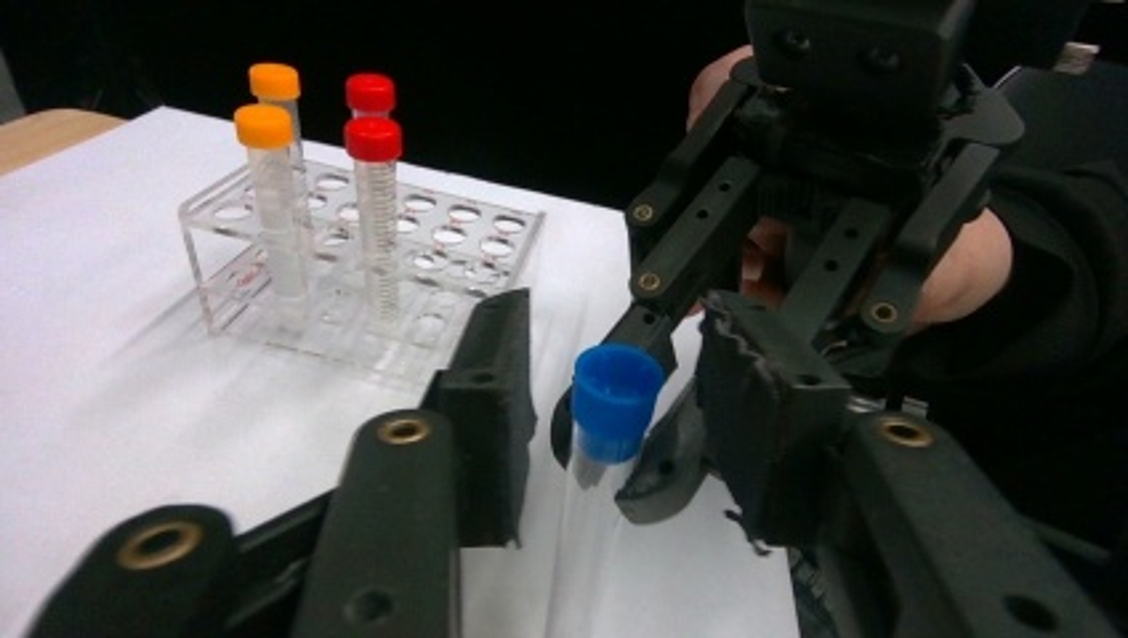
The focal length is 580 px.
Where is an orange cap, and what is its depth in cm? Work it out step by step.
Location: (264, 128)
Edge pixels: (263, 105), (263, 147)
Size in the image = 147 - 105 = 42 px
Physical size ≈ 1.8 cm
Distance from the camera = focal length · physical size / size in the image = 580 · 1.8 / 42 = 24.9 cm
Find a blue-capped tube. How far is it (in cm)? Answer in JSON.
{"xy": [615, 378], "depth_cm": 10.8}
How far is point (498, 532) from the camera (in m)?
0.08
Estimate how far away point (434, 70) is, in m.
0.91
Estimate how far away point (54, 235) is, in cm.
33.6
